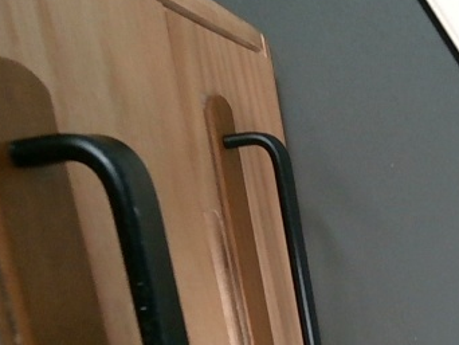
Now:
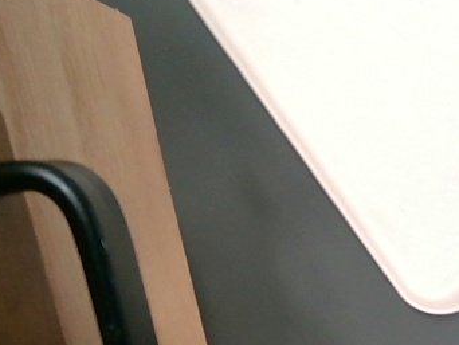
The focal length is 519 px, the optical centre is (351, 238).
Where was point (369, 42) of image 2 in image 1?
out of view
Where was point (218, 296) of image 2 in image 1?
[395, 255]
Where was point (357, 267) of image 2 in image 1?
out of view
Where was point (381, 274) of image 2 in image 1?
out of view
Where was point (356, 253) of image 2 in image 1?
out of view
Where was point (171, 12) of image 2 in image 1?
out of view
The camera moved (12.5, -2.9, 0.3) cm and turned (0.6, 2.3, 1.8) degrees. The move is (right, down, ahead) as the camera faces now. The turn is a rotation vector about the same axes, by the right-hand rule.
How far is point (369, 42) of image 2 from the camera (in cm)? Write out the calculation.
Match in image 1: out of view, so can't triangulate
Depth ≈ 36.1 cm
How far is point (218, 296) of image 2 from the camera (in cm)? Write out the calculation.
Match in image 1: (395, 255)
Lens distortion: small
Without the rotation = (395, 255) rotated by (-0.6, -2.3, -1.8) degrees = (375, 259)
Shift in x = 375 - 218 = 157 px
Pixels from centre = 375 - 351 = 24 px
Depth = (focal length × move right - pixels from centre × move ahead) / shift = (519 × 12.5 - 24 × 0.3) / 157 = (6487.5 - 7.2) / 157 = 6480.3 / 157 = 41.3 cm
